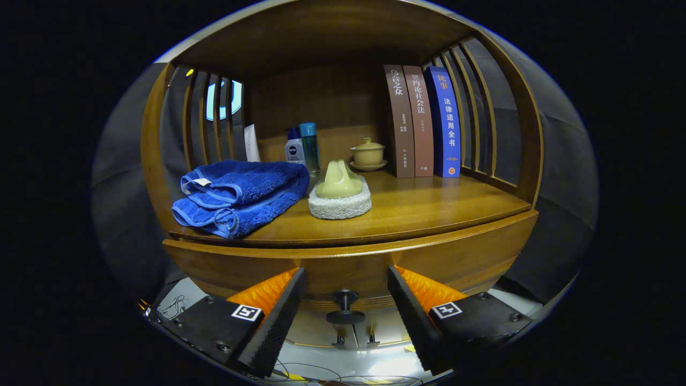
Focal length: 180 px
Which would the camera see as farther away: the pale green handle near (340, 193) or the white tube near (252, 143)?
The white tube is further away.
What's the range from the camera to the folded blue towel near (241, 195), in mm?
165 millimetres or so.
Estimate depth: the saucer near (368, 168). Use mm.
Somewhere near 378 millimetres.
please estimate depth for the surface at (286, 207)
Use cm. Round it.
Somewhere near 22 centimetres.
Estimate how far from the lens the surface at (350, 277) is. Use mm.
It's about 131 millimetres away.
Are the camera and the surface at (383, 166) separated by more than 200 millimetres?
Yes.
